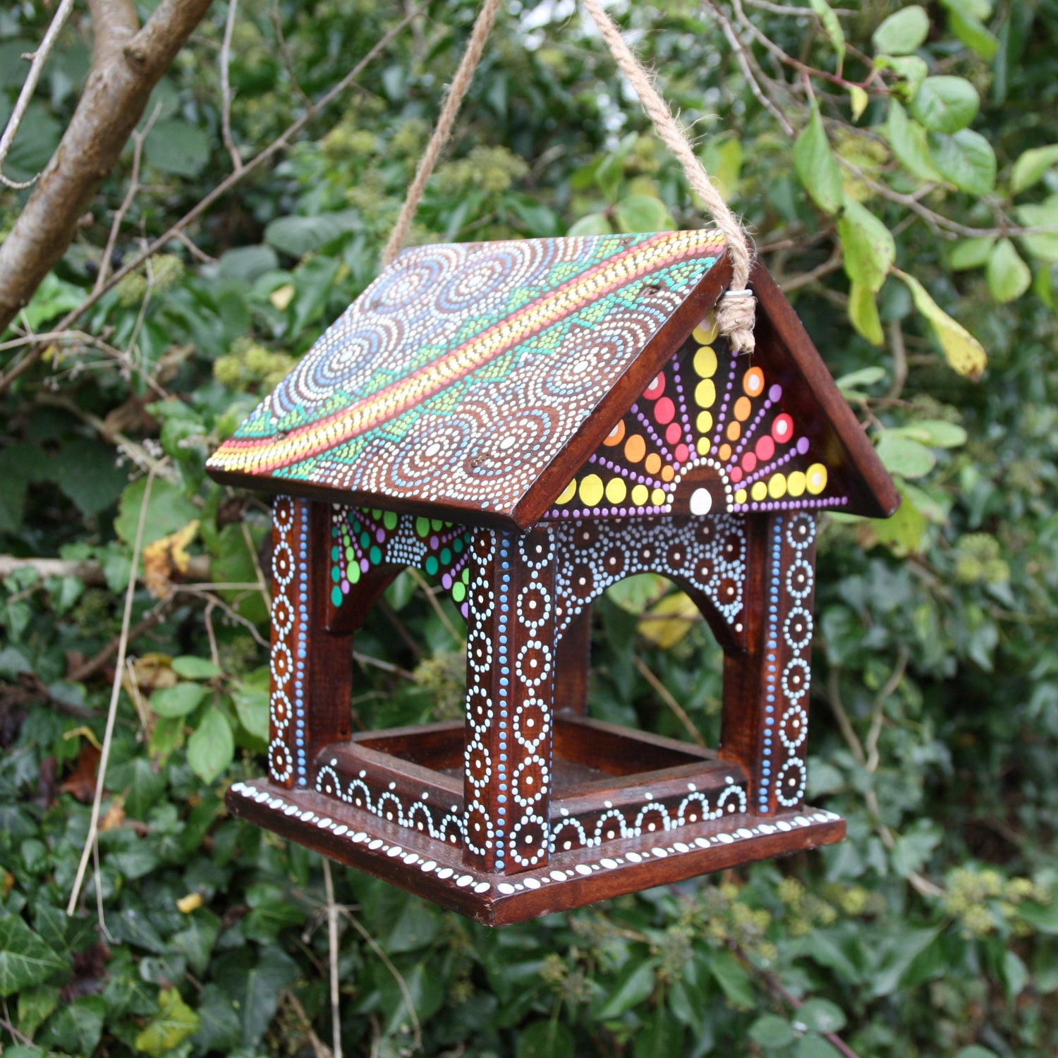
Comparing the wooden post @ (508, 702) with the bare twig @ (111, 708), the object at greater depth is the bare twig.
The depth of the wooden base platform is 671 mm.
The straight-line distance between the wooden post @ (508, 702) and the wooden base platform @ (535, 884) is 68 mm.
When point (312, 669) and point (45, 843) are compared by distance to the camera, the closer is point (312, 669).
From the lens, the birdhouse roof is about 693 mm away.
